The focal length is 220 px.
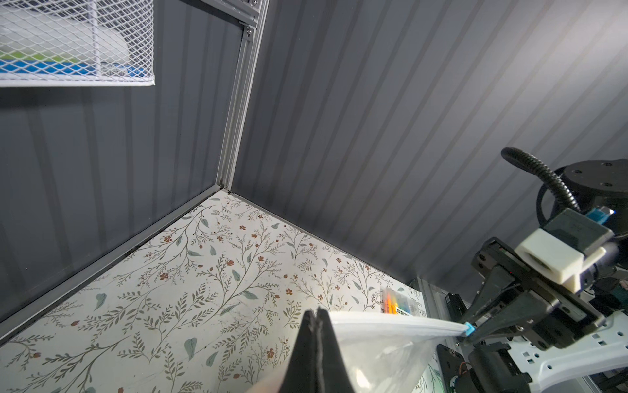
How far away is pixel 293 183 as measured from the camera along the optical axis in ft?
2.342

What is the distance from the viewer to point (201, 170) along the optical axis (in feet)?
2.075

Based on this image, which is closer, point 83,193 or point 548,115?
point 83,193

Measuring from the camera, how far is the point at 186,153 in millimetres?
543

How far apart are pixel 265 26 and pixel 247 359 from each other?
684 millimetres

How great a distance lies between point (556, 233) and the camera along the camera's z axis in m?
0.178

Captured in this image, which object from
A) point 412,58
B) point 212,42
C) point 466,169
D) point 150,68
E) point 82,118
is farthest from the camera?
point 466,169

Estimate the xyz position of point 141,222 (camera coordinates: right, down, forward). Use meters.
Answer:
(-0.392, 0.056, 0.499)

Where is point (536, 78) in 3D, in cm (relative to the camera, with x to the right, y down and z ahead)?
(47.5, -23.6, 47.1)

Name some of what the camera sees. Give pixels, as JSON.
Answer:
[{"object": "white strip", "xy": [391, 321]}]

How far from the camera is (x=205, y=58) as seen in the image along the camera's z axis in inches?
18.42

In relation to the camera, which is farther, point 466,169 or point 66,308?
point 466,169

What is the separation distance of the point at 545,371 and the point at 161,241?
763 mm

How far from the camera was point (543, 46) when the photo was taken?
449 millimetres

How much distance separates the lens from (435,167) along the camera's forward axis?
59.0 cm

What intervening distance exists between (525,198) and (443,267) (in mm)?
280

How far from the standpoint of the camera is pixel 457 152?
56.1 centimetres

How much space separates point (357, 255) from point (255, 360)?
469 millimetres
